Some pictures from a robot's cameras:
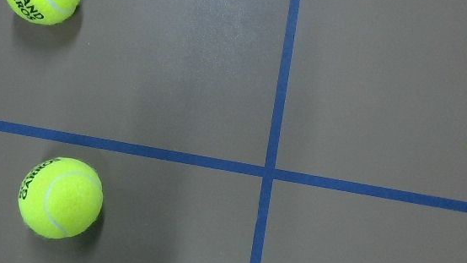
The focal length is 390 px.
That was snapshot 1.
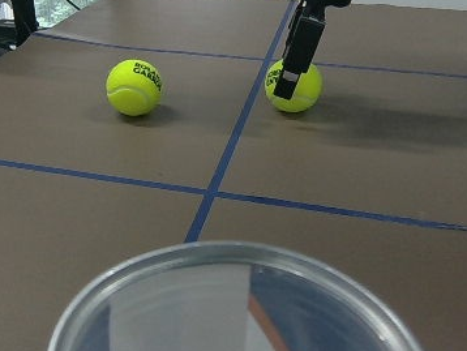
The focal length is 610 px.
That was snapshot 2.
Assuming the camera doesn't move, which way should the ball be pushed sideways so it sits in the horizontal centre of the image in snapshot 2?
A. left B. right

B. right

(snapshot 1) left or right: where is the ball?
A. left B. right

A. left

